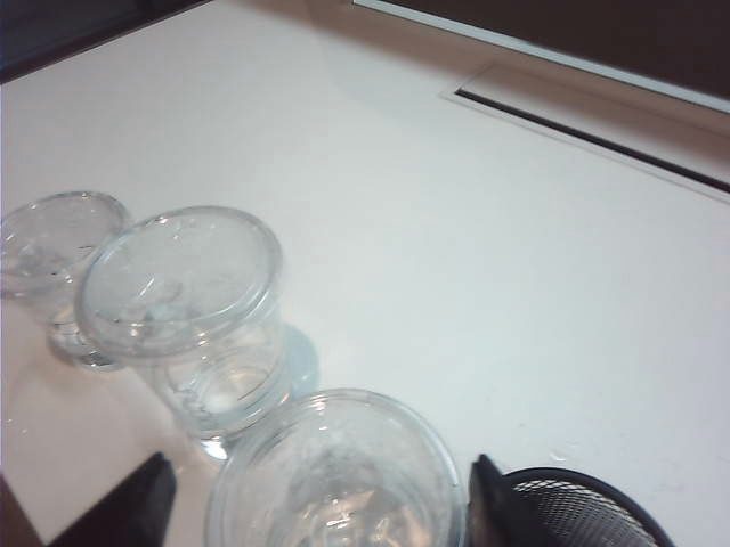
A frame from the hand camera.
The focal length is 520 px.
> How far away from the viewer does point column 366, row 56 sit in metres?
0.728 m
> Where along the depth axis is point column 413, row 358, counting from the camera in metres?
0.383 m
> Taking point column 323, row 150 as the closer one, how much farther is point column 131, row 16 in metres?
1.933 m
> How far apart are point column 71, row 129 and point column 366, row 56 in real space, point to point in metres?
0.392 m
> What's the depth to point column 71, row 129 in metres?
0.632 m
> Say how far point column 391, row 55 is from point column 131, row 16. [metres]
2.330 m
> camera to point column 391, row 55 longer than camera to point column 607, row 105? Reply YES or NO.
YES
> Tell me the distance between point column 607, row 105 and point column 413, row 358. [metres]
0.421 m
